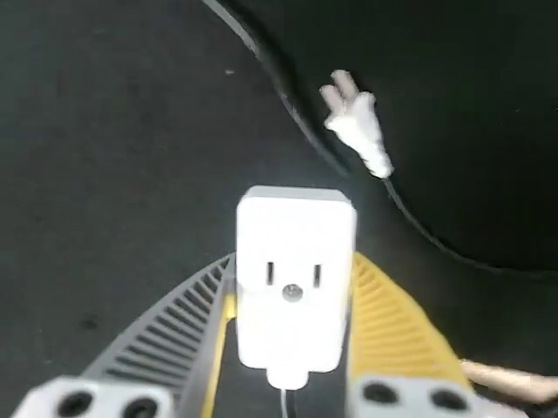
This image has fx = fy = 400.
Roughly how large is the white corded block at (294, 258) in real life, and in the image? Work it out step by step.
Real size ≈ 6.4 cm
Edge pixels: (289, 389), (298, 188)
Size in the image = sqrt((298 - 289)^2 + (389 - 188)^2) = 201 px
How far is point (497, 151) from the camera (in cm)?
19.4
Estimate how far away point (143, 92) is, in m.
0.191
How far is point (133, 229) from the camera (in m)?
0.219
